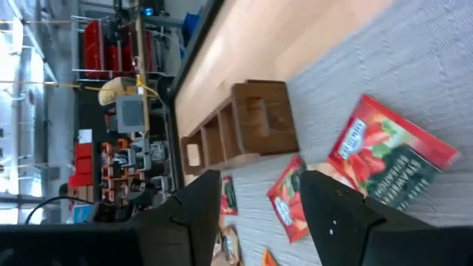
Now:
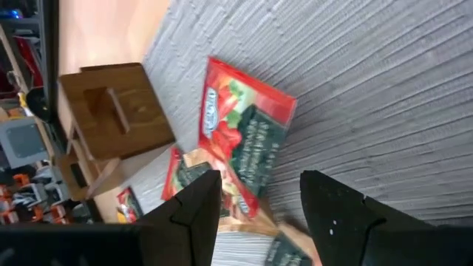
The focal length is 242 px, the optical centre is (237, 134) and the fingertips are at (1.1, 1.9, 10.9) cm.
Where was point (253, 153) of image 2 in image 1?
[396, 182]
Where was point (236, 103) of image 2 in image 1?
[386, 139]
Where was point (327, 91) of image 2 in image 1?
out of view
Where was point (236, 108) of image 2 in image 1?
[385, 142]
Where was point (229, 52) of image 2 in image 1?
[385, 95]
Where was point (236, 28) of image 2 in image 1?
[399, 78]
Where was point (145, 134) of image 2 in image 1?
[278, 139]
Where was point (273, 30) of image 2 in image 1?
[440, 89]
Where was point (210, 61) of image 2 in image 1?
[363, 98]
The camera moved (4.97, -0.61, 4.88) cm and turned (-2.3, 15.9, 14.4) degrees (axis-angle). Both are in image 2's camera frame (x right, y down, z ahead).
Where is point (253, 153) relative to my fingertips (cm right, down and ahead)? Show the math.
Same point in image 1: (396, 182)
Lens distortion: small
With the camera's turn undone = (396, 182) rotated by (2.3, -15.9, -14.4) degrees = (318, 139)
Disparity in x = 318 - 253 = 65 px
Pixels from centre = 318 - 237 = 81 px
Depth = (focal length * move right - pixels from centre * move ahead) / disparity = (242 * 4.97 - 81 * 4.88) / 65 = (1202.74 - 395.28) / 65 = 807.46 / 65 = 12.4 cm
Right of the camera = (x - centre x) * depth / focal length = (253 - 237) * 12.4 / 242 = 0.8 cm
Down from the camera = (y - centre y) * depth / focal length = (153 - 134) * 12.4 / 242 = 1.0 cm
From the fingertips = (right, down, depth) - fingertips = (0.8, 1.0, 12.4) - (1.1, 1.9, 10.9) = (-0.3, -0.9, 1.5) cm
Between the fingers? no
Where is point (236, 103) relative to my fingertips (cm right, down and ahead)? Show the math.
Same point in image 1: (386, 139)
Lens distortion: small
With the camera's turn undone = (386, 139) rotated by (2.3, -15.9, -14.4) degrees = (302, 104)
Disparity in x = 302 - 236 = 66 px
Pixels from centre = 302 - 237 = 65 px
Depth = (focal length * move right - pixels from centre * move ahead) / disparity = (242 * 4.97 - 65 * 4.88) / 66 = (1202.74 - 317.2) / 66 = 885.54 / 66 = 13.4 cm
Right of the camera = (x - centre x) * depth / focal length = (236 - 237) * 13.4 / 242 = -0.1 cm
Down from the camera = (y - centre y) * depth / focal length = (103 - 134) * 13.4 / 242 = -1.7 cm
From the fingertips = (right, down, depth) - fingertips = (-0.1, -1.7, 13.4) - (1.1, 1.9, 10.9) = (-1.2, -3.6, 2.5) cm
Between the fingers? no
